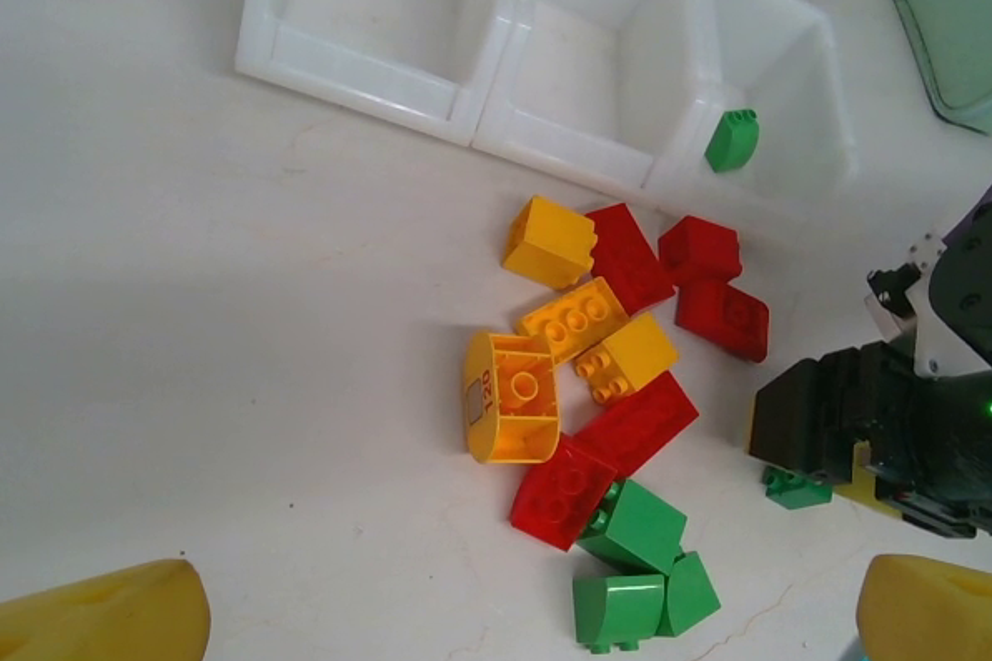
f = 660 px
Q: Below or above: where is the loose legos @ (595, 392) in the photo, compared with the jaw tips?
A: In the photo, the loose legos @ (595, 392) is above the jaw tips.
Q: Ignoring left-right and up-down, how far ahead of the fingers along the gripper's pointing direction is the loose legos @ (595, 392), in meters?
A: About 0.24 m.
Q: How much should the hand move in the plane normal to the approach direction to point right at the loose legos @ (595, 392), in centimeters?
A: Move the gripper 4 cm right and 10 cm down.
